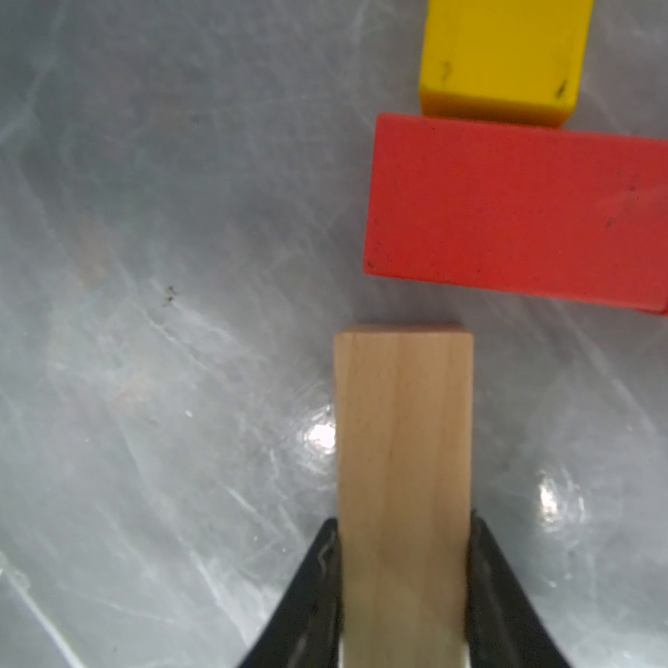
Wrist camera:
gripper-frame up/down to the plain wood block near (404, 369) ... up 46 mm
gripper advance to level with the yellow block near (505, 49) ... 21 mm
the red block near (538, 212) distance along gripper axis ... 11 mm
